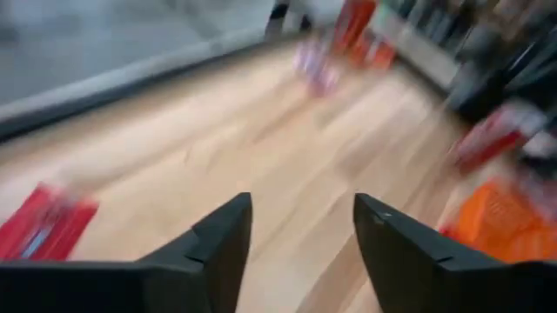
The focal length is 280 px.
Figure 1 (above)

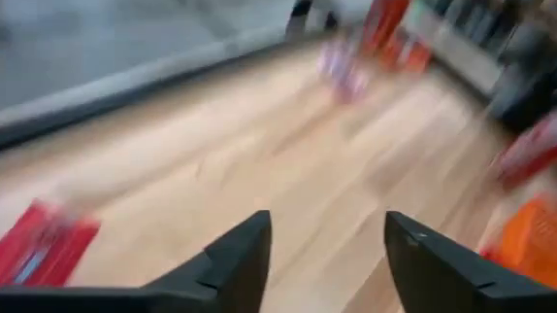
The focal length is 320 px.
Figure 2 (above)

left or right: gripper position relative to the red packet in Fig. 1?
Right
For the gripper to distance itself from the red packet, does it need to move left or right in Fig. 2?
Right
